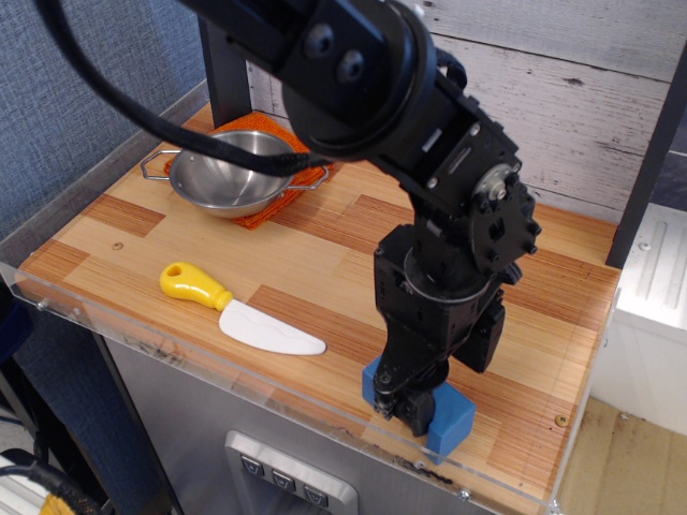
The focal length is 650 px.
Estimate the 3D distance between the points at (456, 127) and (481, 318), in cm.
16.3
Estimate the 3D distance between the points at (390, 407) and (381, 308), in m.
0.050
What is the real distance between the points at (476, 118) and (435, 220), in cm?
6.5
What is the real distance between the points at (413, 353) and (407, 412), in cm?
3.3
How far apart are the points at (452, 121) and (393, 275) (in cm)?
10.8
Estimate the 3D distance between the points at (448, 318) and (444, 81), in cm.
13.0
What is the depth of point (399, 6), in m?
0.185
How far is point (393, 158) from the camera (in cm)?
20.8
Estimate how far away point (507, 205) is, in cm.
25.1
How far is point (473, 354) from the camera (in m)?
0.382
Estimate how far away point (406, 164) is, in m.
0.214
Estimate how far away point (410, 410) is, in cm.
32.7
